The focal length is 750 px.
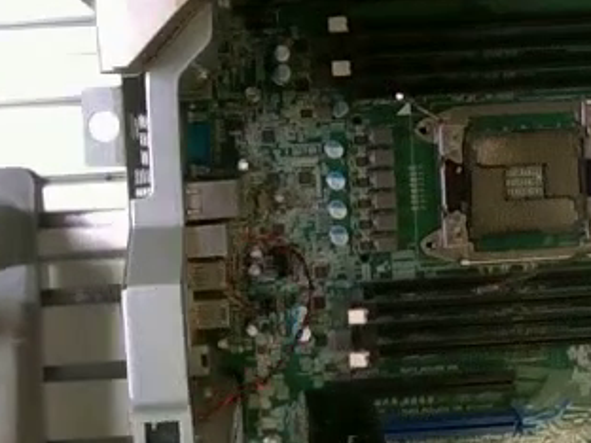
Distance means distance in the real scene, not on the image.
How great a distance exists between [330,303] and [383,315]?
0.086 feet

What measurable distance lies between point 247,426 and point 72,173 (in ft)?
0.509

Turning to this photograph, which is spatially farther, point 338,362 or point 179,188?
point 338,362

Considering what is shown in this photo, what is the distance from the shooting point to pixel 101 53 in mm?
215

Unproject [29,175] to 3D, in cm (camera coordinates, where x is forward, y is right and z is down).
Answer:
(37.4, -13.5, -2.4)

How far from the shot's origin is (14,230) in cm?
36.9

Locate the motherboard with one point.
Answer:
(527,309)

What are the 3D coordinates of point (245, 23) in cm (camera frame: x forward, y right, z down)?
(35.7, -2.4, -9.6)

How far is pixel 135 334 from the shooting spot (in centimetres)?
21.4

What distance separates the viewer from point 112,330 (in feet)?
1.256

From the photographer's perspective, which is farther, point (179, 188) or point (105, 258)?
point (105, 258)

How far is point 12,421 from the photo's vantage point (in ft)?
1.256

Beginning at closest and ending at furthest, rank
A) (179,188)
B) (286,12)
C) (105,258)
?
(179,188) → (286,12) → (105,258)

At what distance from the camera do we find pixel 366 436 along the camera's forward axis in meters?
0.130

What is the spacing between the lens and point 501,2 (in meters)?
0.357

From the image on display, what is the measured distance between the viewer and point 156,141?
0.739 feet

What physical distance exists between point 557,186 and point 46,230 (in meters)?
0.257

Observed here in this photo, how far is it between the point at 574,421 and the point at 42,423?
0.271 metres
